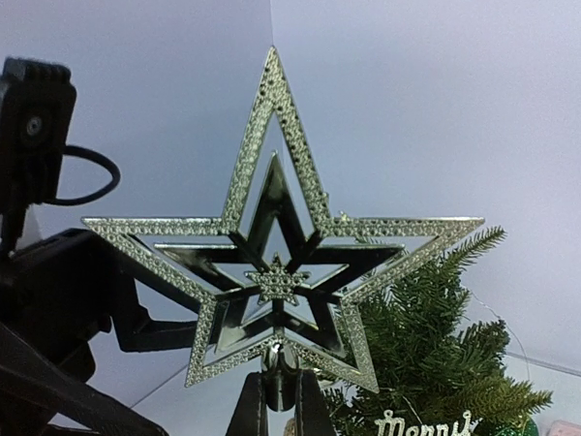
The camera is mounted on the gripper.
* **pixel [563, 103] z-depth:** 15.2 inches
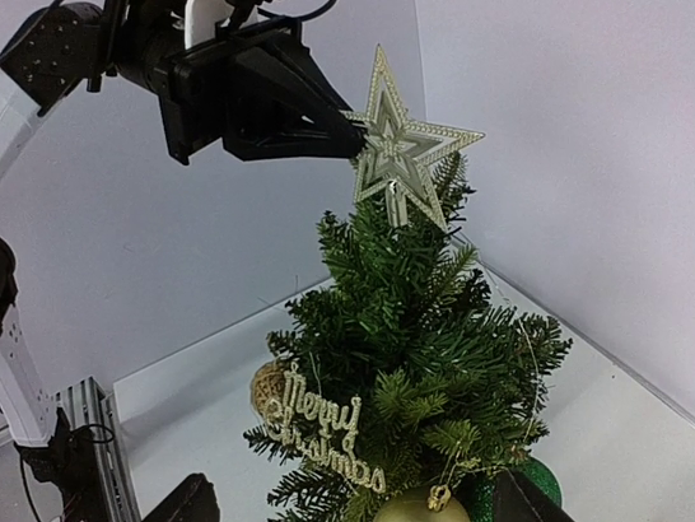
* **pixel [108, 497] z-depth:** 19.9 inches
